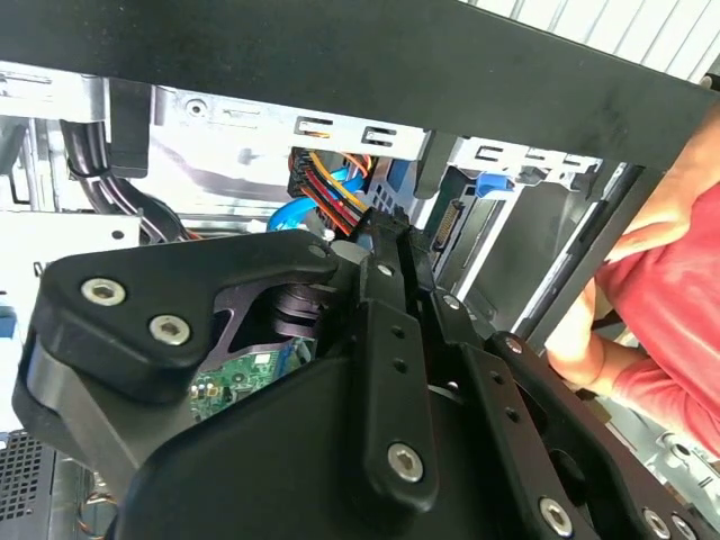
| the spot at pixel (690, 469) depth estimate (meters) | 1.990 |
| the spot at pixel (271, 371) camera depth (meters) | 0.437 |
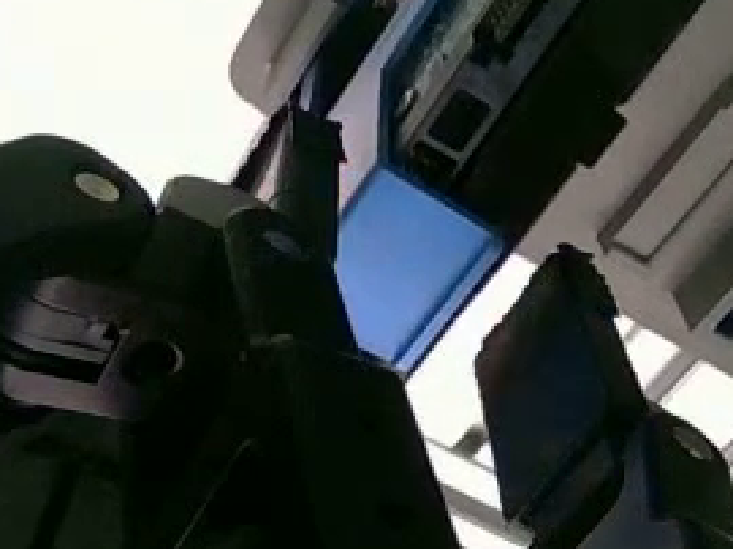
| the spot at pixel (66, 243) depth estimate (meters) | 0.098 |
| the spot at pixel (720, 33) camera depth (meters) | 0.288 |
